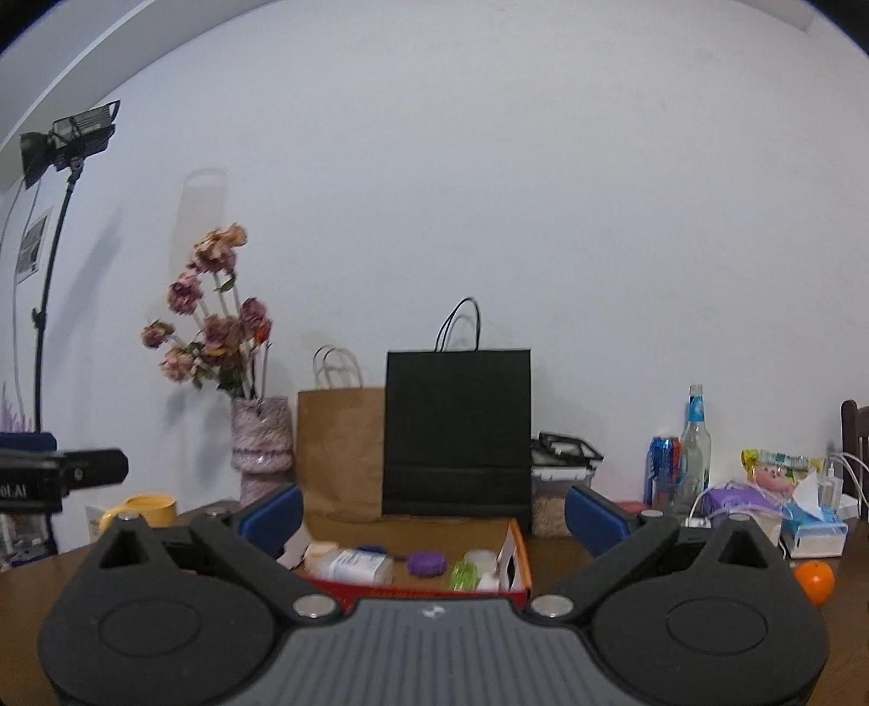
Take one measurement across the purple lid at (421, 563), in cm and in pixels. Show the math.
Physical span ≈ 5.3 cm
Edge pixels: (407, 563), (447, 563)
Span in pixels = 447 − 407 = 40 px
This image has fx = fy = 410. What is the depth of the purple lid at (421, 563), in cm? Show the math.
Distance = focal length × physical span / span in pixels = 410 × 5.3 / 40 = 54.3 cm
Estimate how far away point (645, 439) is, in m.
0.72
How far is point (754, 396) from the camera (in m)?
0.67
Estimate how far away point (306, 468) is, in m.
0.78
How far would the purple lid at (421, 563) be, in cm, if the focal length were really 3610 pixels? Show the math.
Distance = focal length × physical span / span in pixels = 3610 × 5.3 / 40 = 478.3 cm
